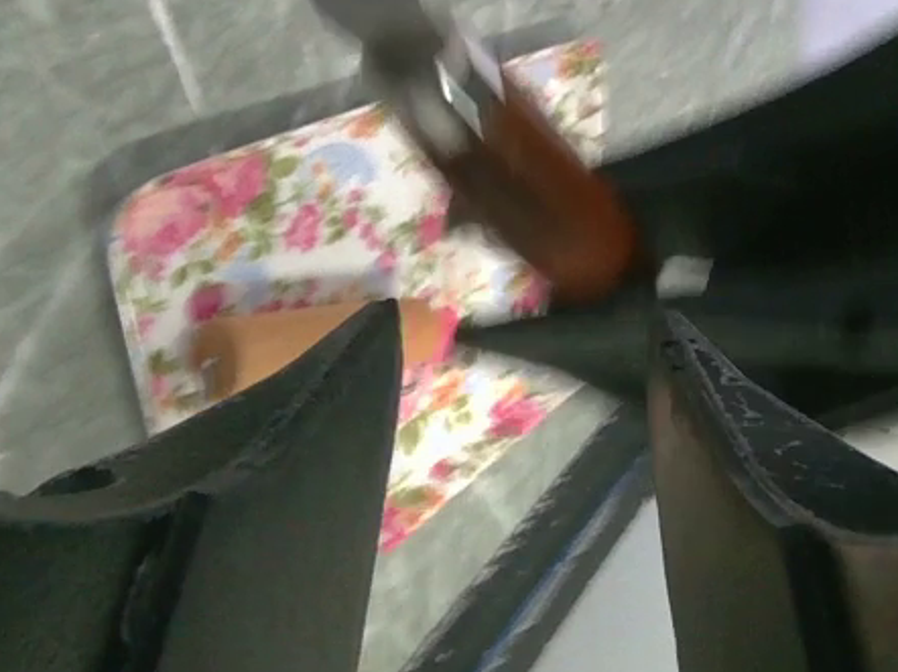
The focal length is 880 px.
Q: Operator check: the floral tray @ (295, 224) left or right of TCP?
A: Left
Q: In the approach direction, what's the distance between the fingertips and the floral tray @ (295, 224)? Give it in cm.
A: 13.9 cm
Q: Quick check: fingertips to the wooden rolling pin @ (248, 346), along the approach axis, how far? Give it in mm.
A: 80 mm
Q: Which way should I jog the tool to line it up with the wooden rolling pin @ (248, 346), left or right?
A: Left
